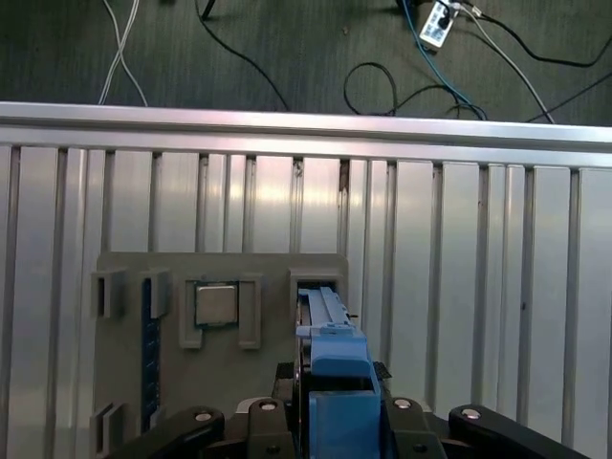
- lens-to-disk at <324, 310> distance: 19 centimeters
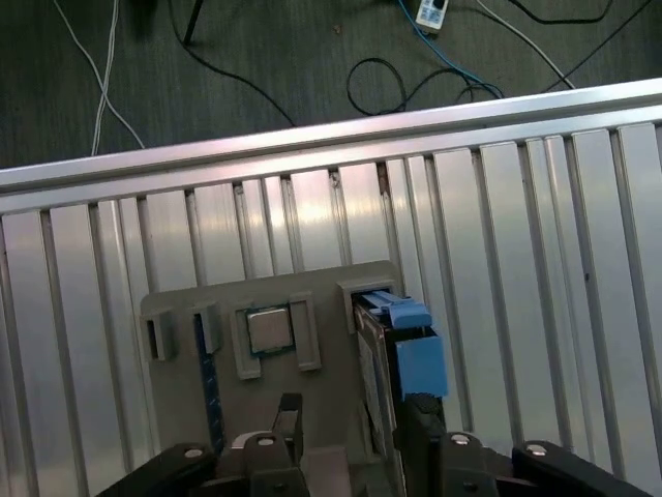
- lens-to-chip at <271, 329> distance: 32 centimeters
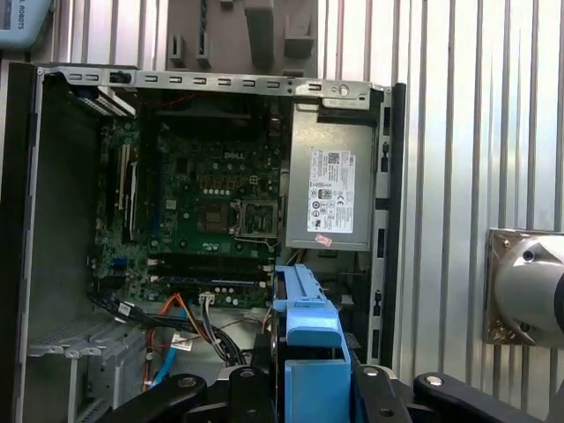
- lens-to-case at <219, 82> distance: 31 centimeters
